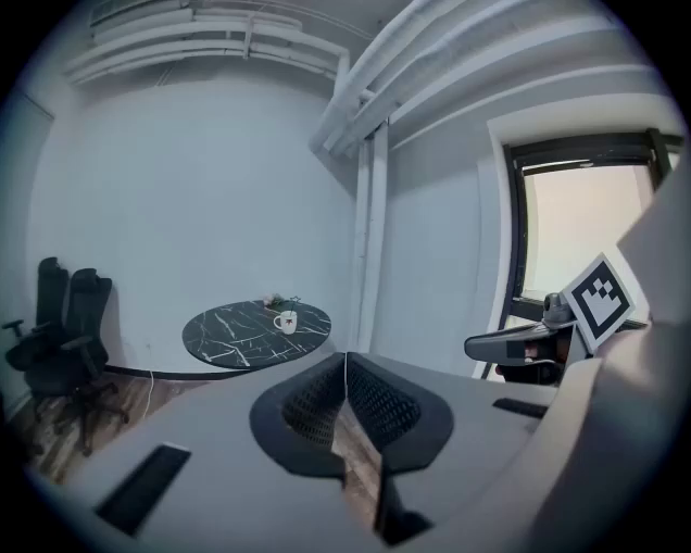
**Question:** Could you check if the table near (242, 332) is closer to the camera than 1 meter?
**Answer:** yes

**Question:** So how far away from us is the cup near (286, 321) in this picture?
**Answer:** around 0.755 meters

**Question:** Which is farther from the spot the photo was taken from, the point at (357, 297) or the point at (233, 361)?
**Answer:** the point at (357, 297)

**Question:** When you look at this photo, can you tell me which of the two, the point at (473, 200) or the point at (329, 152), is positioned farther away from the camera that took it?
**Answer:** the point at (329, 152)

**Question:** the depth at the point at (416, 381)?
**Answer:** around 0.062 meters

**Question:** Give me the depth of the point at (373, 260).
**Answer:** around 1.055 meters

**Question:** how far between the table near (242, 332) and the cup near (286, 321)
**Answer:** around 0.240 meters

